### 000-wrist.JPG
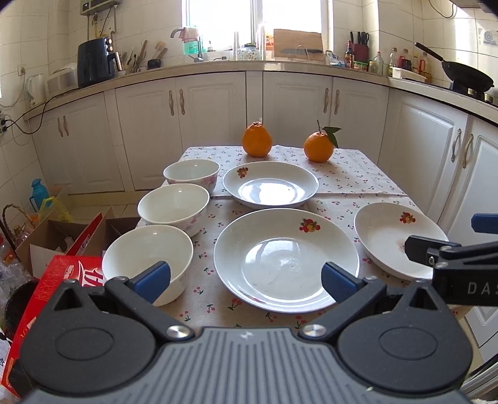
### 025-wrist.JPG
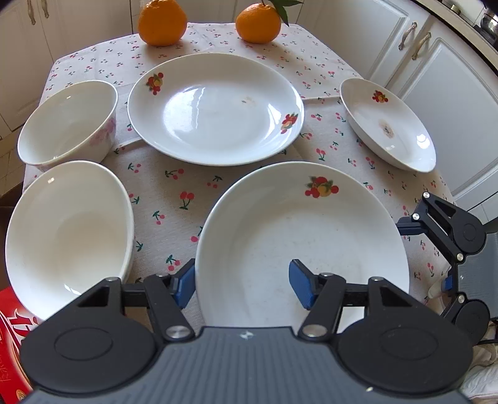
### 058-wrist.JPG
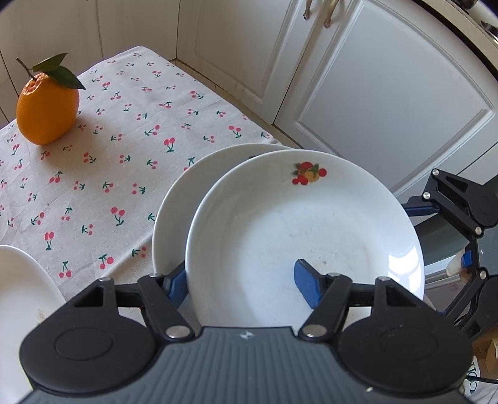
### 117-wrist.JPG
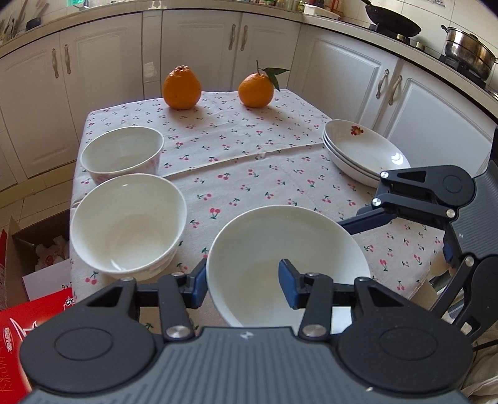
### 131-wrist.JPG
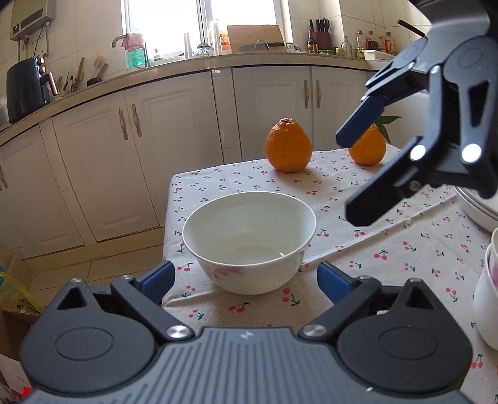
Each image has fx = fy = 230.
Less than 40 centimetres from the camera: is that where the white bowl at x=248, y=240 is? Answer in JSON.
{"value": true}
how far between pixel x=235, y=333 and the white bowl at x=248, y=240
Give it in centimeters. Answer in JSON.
{"value_cm": 18.3}
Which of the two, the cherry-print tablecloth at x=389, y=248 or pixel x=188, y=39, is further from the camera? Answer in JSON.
{"value": "pixel x=188, y=39"}
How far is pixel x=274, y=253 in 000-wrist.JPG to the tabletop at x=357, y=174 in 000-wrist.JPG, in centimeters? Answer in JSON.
{"value_cm": 37.2}
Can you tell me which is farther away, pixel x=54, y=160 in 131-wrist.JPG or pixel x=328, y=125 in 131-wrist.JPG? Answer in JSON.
{"value": "pixel x=328, y=125 in 131-wrist.JPG"}
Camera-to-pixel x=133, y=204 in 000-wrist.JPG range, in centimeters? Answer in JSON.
{"value_cm": 146.3}
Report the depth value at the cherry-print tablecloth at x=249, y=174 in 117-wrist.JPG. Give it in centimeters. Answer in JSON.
{"value_cm": 32.8}
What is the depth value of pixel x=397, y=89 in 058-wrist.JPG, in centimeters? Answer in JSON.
{"value_cm": 45.6}
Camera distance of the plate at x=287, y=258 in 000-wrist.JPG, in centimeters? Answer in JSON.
{"value_cm": 30.5}
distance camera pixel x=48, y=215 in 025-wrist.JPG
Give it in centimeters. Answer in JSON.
{"value_cm": 13.0}
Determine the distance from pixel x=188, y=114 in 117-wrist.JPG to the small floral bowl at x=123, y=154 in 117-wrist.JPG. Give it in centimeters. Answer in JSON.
{"value_cm": 19.6}
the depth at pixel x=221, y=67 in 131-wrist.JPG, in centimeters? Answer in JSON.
{"value_cm": 82.9}
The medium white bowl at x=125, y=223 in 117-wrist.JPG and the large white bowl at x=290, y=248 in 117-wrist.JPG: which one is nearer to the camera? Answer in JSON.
{"value": "large white bowl"}
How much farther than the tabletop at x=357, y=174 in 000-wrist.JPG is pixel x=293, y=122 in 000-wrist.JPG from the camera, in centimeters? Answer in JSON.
{"value_cm": 65.4}
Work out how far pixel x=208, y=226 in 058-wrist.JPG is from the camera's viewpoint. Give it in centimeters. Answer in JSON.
{"value_cm": 14.6}
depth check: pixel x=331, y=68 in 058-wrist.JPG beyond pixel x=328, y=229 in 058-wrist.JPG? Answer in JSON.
{"value": true}
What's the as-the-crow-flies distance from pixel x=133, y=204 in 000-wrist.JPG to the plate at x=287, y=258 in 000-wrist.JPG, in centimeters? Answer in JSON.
{"value_cm": 142.8}
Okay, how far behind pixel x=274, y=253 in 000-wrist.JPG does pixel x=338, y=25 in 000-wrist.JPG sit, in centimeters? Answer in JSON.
{"value_cm": 90.9}
